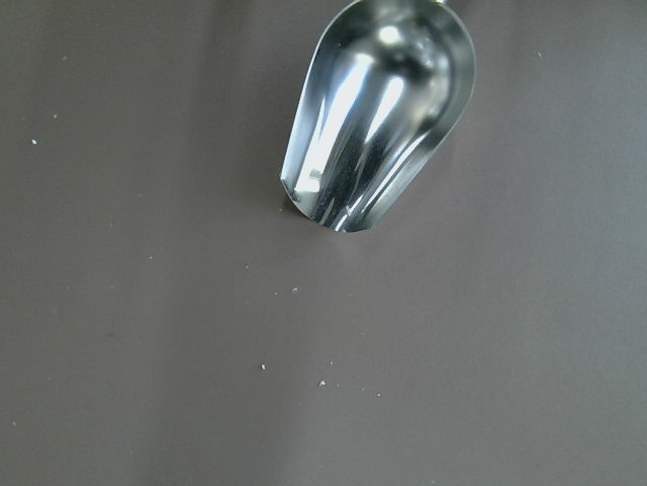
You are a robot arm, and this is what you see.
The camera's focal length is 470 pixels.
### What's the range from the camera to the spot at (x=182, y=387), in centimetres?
31.1

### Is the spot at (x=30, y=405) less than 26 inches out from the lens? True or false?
true

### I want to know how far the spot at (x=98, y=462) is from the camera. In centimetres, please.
31.0

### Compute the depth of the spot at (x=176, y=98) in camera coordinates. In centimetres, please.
32.6

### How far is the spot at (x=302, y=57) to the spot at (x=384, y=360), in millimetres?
213

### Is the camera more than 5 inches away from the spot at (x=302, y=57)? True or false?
true

